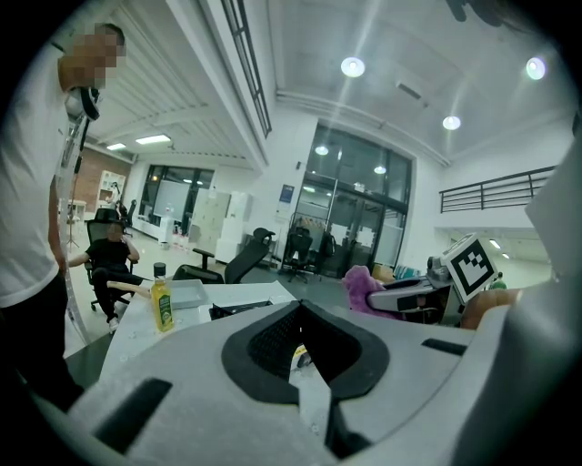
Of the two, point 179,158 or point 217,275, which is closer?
point 217,275

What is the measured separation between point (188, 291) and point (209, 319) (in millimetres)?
284

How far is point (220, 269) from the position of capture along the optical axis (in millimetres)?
2604

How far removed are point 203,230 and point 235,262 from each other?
2.246 m

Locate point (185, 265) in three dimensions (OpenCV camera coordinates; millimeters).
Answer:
(-1127, 324, 1166)

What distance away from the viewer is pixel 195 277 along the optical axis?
31.96 inches

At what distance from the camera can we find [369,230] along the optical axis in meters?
3.752

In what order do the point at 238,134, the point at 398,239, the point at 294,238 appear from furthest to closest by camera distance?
the point at 398,239
the point at 294,238
the point at 238,134

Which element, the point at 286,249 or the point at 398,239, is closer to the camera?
the point at 286,249

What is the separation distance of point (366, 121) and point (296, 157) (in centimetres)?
247.1

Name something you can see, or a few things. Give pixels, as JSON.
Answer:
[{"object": "stove", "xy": [238, 310]}, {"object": "yellow bottle", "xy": [162, 305]}]

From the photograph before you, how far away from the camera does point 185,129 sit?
197.1 centimetres

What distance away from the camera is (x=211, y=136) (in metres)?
2.273

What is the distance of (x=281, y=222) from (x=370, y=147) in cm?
376.9

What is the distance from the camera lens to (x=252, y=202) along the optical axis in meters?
3.316

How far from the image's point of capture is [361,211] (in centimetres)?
372.3

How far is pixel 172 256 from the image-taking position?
8.554 ft

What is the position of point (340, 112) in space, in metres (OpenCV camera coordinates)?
(1.269, -3.507, 3.119)
